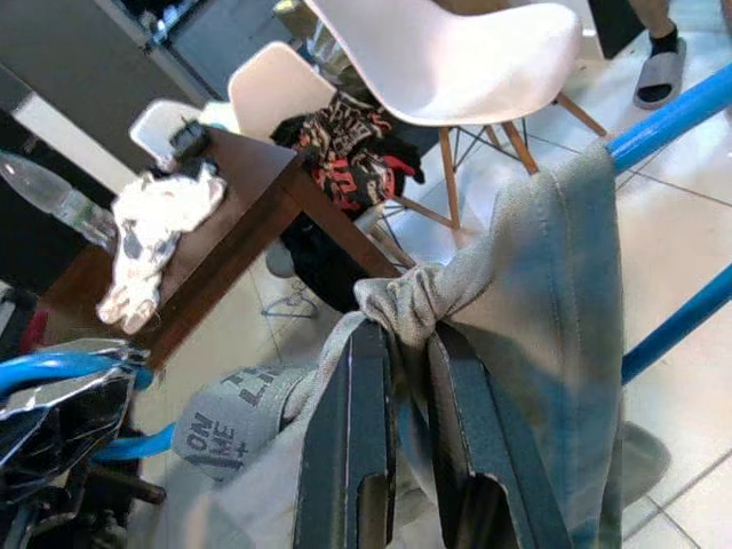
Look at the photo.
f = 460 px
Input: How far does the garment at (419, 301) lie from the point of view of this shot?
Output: 9.6 cm
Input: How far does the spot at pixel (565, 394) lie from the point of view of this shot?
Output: 10.4 cm
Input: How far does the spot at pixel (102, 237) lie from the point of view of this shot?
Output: 106.2 cm
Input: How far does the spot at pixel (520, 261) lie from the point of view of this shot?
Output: 9.4 cm
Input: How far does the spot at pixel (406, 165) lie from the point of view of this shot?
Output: 102.1 cm
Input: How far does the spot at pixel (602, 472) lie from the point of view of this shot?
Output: 12.4 cm
